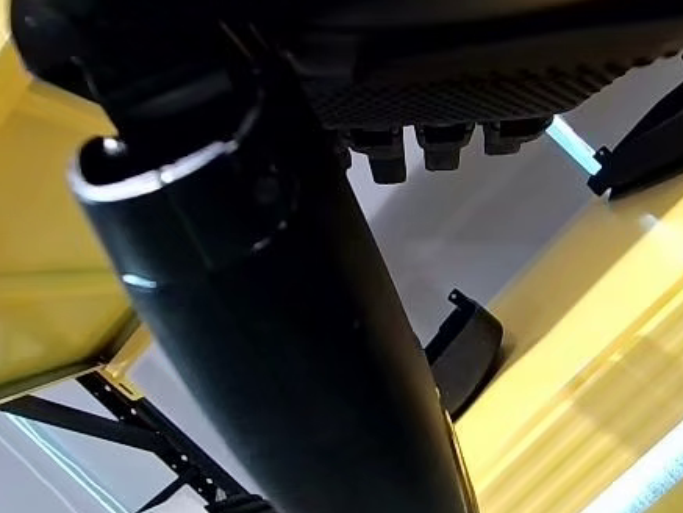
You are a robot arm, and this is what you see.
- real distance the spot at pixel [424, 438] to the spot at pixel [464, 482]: 1.9 centimetres.
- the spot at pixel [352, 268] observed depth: 6.1 centimetres.
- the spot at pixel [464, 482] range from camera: 8.1 centimetres.
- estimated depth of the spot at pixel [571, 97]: 6.8 centimetres.
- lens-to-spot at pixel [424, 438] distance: 7.0 centimetres.
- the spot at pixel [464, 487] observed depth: 8.0 centimetres.
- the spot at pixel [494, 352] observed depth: 39.0 centimetres.
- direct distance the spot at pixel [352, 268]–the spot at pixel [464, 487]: 4.9 centimetres.
